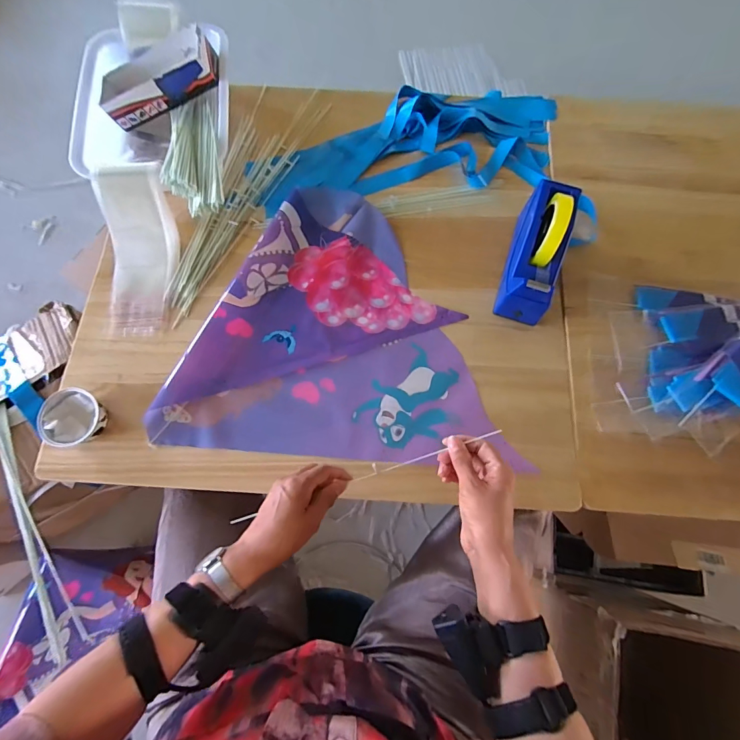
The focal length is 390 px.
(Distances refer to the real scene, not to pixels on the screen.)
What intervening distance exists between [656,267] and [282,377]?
65.7 cm

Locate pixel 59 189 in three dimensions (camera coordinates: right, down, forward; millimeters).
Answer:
(-1140, -664, 1446)

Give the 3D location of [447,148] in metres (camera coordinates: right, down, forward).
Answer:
(0.147, -0.420, 0.746)

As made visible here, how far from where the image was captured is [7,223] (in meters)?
1.326

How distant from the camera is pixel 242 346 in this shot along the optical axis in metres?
0.611

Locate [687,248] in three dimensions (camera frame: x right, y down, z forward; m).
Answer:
(0.554, -0.212, 0.688)

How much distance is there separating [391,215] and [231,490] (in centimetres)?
52.8

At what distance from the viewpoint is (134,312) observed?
0.646 m

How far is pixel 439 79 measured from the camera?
159.4cm

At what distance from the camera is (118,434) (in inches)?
23.55

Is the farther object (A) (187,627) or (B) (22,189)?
(B) (22,189)

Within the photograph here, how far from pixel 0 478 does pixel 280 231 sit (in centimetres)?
68.8

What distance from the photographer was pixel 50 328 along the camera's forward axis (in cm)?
85.5

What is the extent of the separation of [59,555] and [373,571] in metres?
0.713

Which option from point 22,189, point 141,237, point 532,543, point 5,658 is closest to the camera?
point 532,543

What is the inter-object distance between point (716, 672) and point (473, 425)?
68.4 cm

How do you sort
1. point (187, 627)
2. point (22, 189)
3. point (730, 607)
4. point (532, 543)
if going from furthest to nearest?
point (22, 189) > point (730, 607) > point (532, 543) > point (187, 627)

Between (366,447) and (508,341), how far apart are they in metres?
0.291

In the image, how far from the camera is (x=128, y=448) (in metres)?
0.584

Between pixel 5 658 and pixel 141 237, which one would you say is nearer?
pixel 141 237

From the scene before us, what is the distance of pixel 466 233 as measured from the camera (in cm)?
69.2

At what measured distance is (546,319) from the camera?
0.649 metres

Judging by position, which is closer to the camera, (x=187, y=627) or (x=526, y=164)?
(x=187, y=627)
